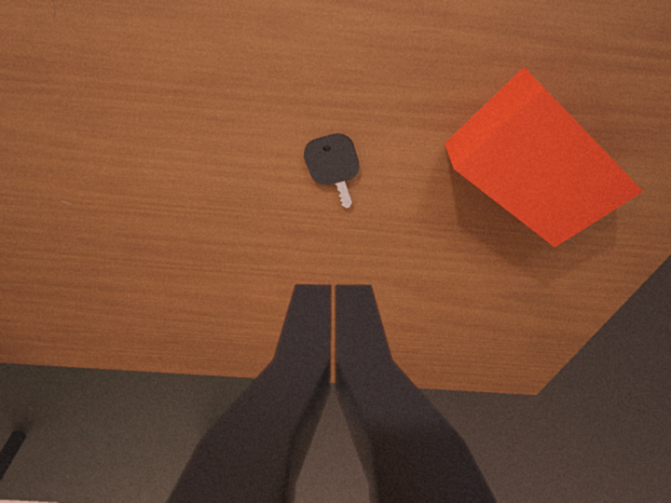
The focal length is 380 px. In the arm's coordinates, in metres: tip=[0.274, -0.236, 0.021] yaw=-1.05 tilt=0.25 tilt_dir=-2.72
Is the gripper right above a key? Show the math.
Key: at (333, 162)
Where the gripper would land: (340, 110)
Gap right in the image ≈ -0.003 m
Gap up in the image ≈ -0.027 m
Image right, in the arm's axes = (cos(yaw), sin(yaw)) = (cos(-1.05), sin(-1.05)) = (0.498, -0.867)
Image up, in the arm's axes = (-sin(yaw), cos(yaw)) = (0.867, 0.498)
Move = gap right × image right + gap up × image up = -0.003 × (0.498, -0.867) + (-0.027) × (0.867, 0.498) = (-0.025, -0.011) m
Goal = tip + move = (0.274, -0.236) + (-0.025, -0.011) = (0.249, -0.247) m
Length of the move = √((-0.025)² + (-0.011)²) = 0.027 m
Lined up (within 0.02 m)? 0.027 ≥ 0.02, so no
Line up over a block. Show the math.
Block: at (539, 162)
Where the gripper would land: (340, 110)
Gap right in the image ≈ 0.093 m
Gap up in the image ≈ -0.013 m
Image right, in the arm's axes = (cos(yaw), sin(yaw)) = (cos(-1.05), sin(-1.05)) = (0.498, -0.867)
Image up, in the arm's axes = (-sin(yaw), cos(yaw)) = (0.867, 0.498)
Move = gap right × image right + gap up × image up = 0.093 × (0.498, -0.867) + (-0.013) × (0.867, 0.498) = (0.035, -0.087) m
Goal = tip + move = (0.274, -0.236) + (0.035, -0.087) = (0.309, -0.323) m
Length of the move = √(0.035² + (-0.087)²) = 0.094 m
Already lined up (within 0.02 m)? 0.094 ≥ 0.02, so no
